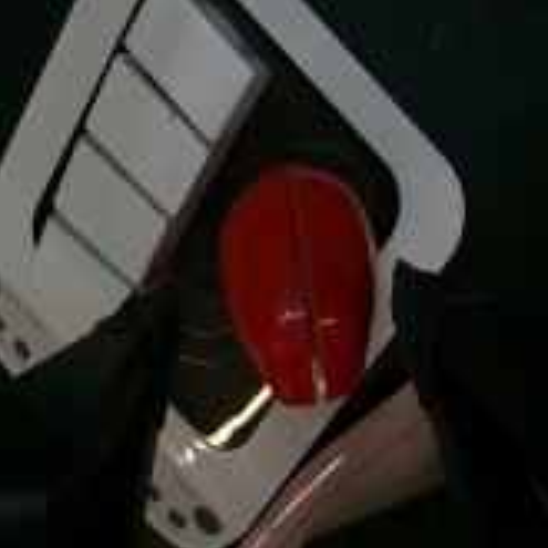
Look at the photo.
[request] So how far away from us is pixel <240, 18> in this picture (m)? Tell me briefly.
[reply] Measured from the camera, pixel <240, 18> is 0.210 m away.
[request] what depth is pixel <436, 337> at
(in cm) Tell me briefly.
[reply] The estimated depth of pixel <436, 337> from the camera is 12.0 cm.
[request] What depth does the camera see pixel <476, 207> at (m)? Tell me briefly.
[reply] Pixel <476, 207> lies at roughly 0.214 m from the camera.
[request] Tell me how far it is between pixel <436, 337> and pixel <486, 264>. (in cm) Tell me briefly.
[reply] Measured in 3D, the distance from pixel <436, 337> to pixel <486, 264> is 11.1 cm.
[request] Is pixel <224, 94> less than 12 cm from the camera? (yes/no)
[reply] no
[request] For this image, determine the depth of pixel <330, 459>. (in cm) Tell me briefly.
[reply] In camera coordinates, pixel <330, 459> has a depth of 23.8 cm.
